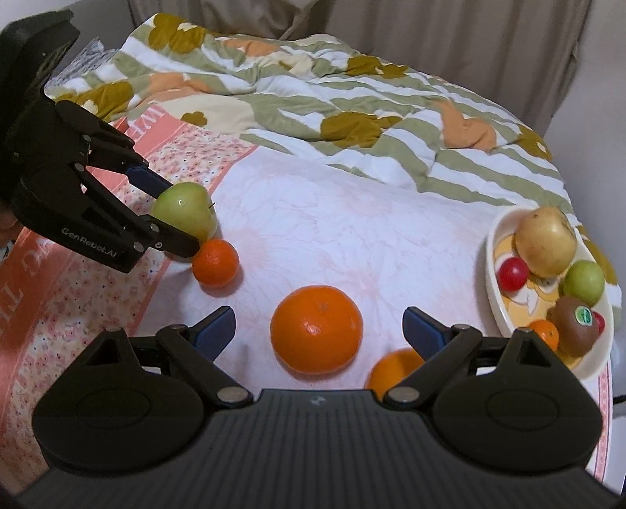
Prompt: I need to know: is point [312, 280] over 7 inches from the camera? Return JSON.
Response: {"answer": true}

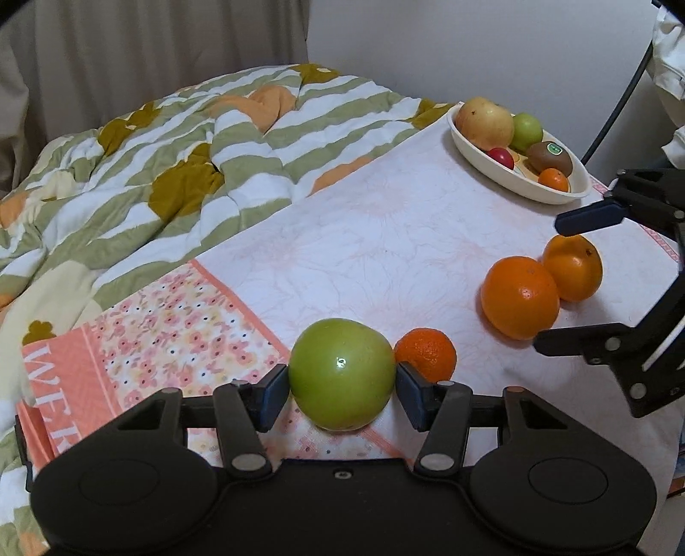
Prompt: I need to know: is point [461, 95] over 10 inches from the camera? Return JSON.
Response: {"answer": true}

